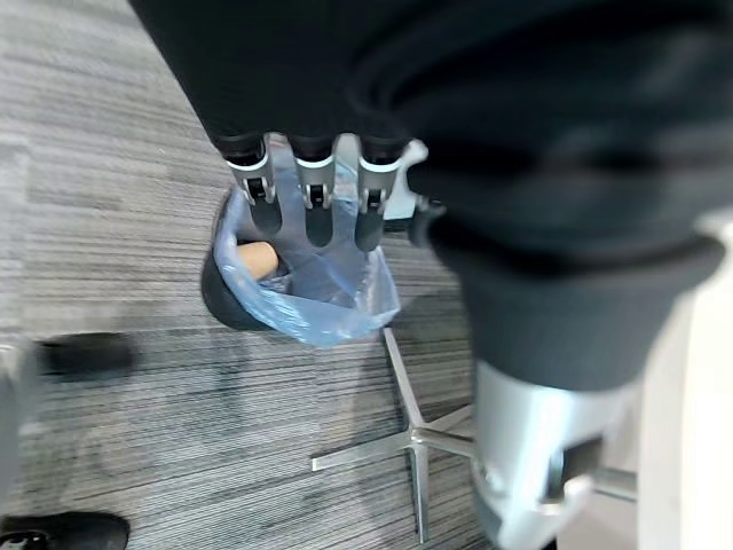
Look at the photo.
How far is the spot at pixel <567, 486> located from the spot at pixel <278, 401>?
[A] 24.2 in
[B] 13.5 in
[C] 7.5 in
A
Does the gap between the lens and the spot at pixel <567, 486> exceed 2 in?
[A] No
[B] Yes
B
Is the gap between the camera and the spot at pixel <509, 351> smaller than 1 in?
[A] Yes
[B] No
B
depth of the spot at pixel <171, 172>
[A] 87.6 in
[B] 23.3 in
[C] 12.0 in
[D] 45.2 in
B
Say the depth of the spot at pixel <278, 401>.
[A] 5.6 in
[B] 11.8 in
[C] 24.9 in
C
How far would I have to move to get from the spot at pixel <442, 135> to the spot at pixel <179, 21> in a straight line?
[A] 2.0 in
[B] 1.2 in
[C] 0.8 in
A
